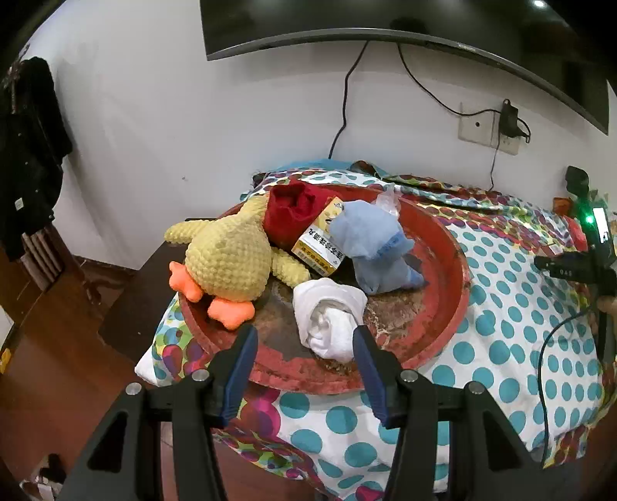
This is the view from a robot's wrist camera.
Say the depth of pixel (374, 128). It's roughly 43 cm from the lens.
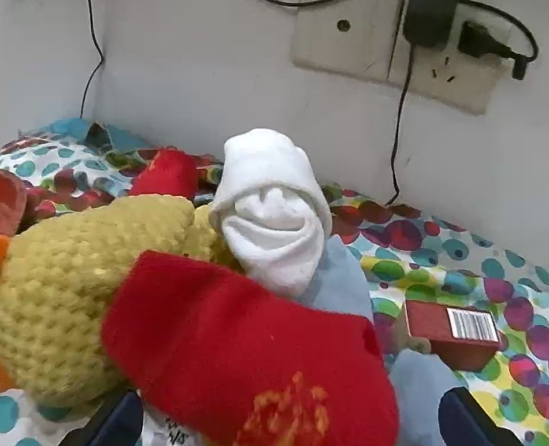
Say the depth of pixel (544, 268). It's roughly 27 cm from the lens.
